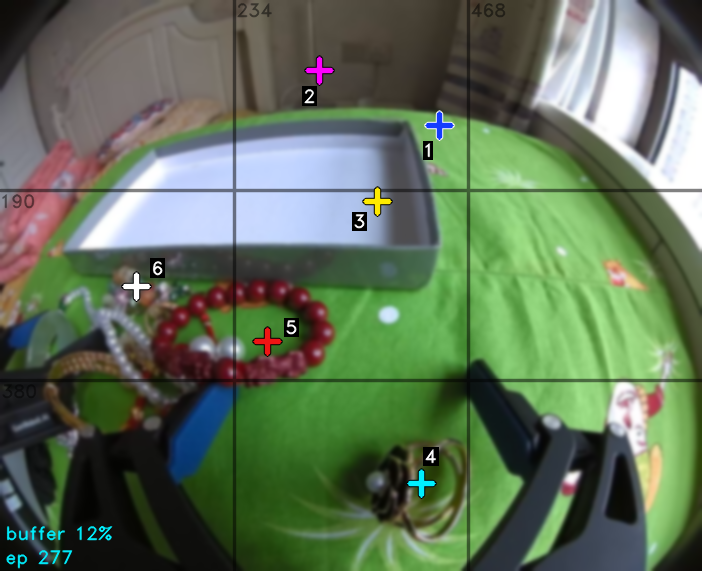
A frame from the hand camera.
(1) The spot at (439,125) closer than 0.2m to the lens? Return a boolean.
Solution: False
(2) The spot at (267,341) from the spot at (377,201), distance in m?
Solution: 0.117m
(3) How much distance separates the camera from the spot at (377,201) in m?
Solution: 0.179m
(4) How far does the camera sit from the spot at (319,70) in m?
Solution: 0.737m
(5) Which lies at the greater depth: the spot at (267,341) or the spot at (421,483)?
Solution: The spot at (267,341)
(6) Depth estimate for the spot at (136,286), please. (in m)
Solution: 0.125m
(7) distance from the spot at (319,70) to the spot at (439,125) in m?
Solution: 0.774m
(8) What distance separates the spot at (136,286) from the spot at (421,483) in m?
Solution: 0.181m
